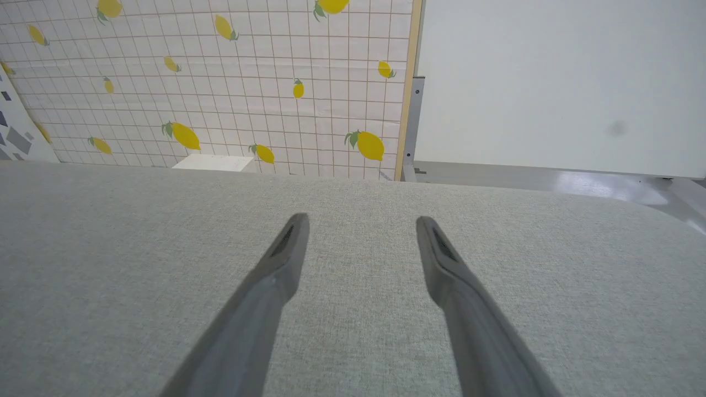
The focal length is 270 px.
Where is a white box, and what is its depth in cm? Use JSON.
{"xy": [212, 161], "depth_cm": 84.0}
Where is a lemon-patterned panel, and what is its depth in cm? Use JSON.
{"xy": [220, 82], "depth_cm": 73.7}
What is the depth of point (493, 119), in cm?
87.0
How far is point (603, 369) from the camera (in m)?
0.140
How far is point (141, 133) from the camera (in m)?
0.852
